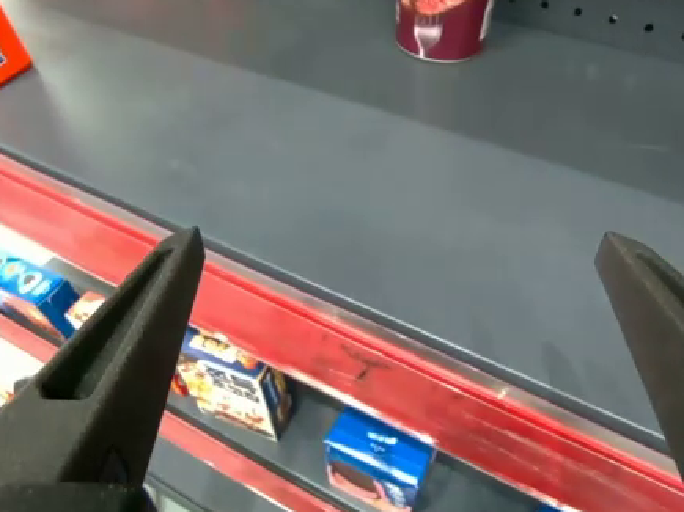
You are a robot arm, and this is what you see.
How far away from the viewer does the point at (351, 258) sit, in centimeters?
27.3

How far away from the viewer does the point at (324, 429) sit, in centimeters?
60.0

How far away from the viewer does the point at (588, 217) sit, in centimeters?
28.5

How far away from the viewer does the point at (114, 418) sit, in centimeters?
7.8

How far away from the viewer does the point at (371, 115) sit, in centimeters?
34.5

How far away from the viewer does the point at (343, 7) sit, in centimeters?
43.4

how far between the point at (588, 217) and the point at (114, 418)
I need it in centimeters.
27.4

